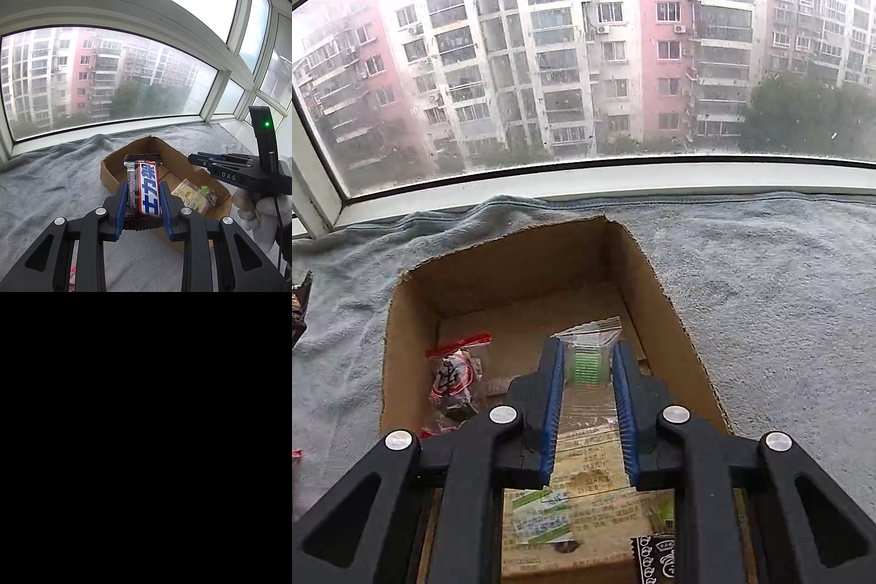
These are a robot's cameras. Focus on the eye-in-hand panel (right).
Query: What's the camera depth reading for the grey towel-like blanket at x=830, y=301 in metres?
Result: About 0.241 metres from the camera.
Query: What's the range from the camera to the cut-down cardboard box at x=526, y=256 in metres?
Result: 0.249 metres or so.
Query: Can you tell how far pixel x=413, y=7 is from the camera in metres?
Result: Around 0.204 metres.
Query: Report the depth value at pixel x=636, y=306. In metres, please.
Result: Roughly 0.237 metres.
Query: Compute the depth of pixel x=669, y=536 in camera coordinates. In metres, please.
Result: Close to 0.126 metres.
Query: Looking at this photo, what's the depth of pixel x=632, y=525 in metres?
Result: 0.133 metres.
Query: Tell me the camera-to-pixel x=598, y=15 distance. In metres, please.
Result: I'd estimate 0.230 metres.
